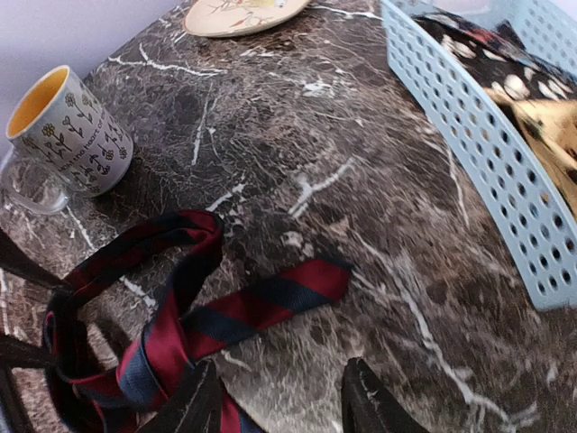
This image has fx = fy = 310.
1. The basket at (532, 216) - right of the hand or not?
yes
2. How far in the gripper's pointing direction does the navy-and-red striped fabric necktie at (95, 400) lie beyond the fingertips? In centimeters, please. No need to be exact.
~3 centimeters
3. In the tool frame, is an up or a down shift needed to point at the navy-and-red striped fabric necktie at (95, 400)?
down
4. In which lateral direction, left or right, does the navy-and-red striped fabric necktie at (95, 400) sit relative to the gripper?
left
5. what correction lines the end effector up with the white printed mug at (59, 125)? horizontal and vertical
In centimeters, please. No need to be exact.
19 centimeters left / 7 centimeters up
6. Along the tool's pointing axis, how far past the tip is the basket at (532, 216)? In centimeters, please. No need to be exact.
~7 centimeters
